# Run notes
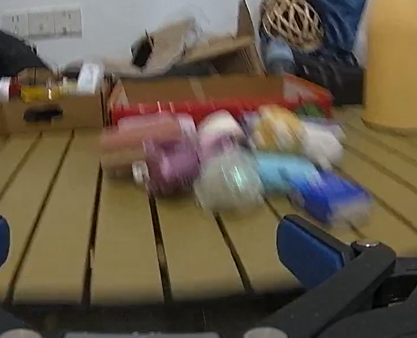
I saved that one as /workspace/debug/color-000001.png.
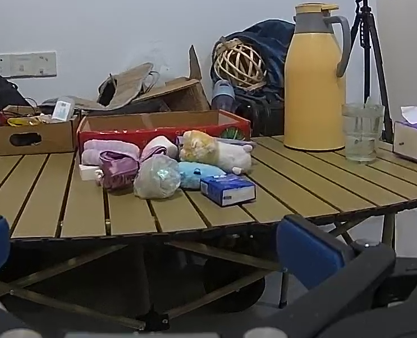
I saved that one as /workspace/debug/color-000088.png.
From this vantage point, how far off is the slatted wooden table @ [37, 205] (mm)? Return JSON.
{"result_mm": 557}
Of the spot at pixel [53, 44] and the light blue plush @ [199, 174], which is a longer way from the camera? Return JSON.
{"result": "spot at pixel [53, 44]"}
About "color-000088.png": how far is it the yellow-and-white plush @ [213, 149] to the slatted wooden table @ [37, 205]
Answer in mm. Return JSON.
{"result_mm": 277}
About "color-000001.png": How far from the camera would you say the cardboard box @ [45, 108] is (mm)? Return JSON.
{"result_mm": 686}
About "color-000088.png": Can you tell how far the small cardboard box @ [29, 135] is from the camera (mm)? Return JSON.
{"result_mm": 861}
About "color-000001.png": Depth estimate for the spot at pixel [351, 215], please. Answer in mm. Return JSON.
{"result_mm": 383}
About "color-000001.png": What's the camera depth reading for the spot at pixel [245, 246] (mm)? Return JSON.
{"result_mm": 360}
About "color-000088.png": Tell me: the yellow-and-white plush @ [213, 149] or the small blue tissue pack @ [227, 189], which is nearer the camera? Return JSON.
{"result": "small blue tissue pack"}
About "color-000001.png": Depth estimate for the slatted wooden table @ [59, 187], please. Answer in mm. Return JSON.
{"result_mm": 479}
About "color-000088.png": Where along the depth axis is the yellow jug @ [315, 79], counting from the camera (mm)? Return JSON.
{"result_mm": 836}
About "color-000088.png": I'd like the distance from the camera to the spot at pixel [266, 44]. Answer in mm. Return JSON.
{"result_mm": 1408}
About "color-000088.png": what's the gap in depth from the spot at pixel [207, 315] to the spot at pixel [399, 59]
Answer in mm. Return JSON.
{"result_mm": 1608}
